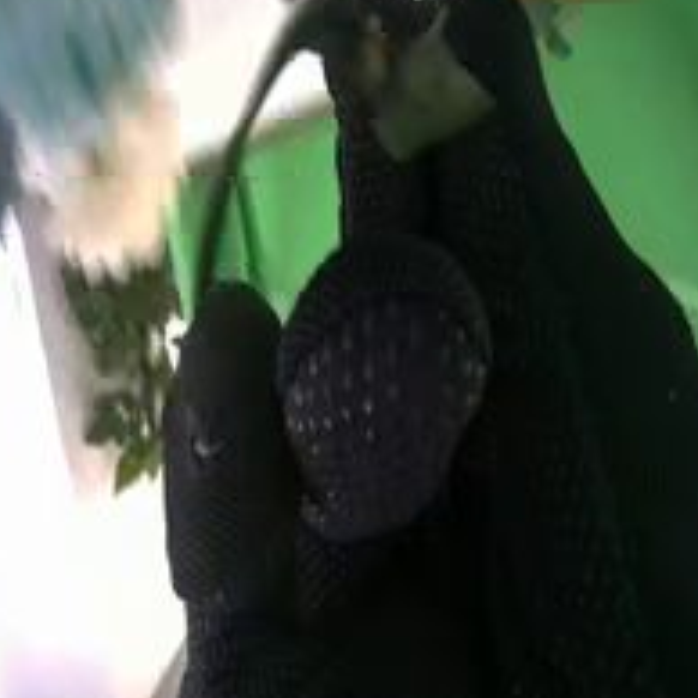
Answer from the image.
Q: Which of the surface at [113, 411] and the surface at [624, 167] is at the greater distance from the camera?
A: the surface at [113, 411]
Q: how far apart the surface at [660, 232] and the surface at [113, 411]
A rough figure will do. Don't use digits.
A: two hundred sixty-six centimetres
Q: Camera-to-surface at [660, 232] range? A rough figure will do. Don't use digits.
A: ninety-six centimetres
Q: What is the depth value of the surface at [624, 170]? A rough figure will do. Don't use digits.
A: ninety-five centimetres
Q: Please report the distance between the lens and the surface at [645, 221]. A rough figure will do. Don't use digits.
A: ninety-six centimetres
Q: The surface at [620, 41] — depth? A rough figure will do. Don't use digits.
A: eighty-eight centimetres
